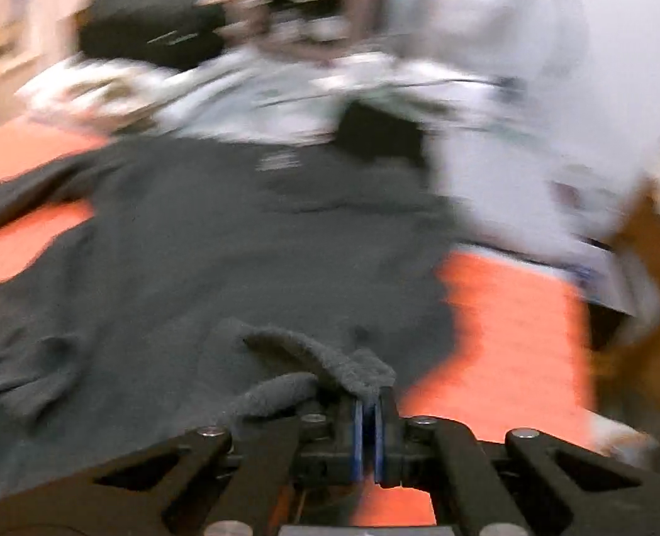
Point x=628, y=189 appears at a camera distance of 41.1 inches.
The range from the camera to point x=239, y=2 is 34.7 inches.
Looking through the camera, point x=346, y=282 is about 15.5 inches away.
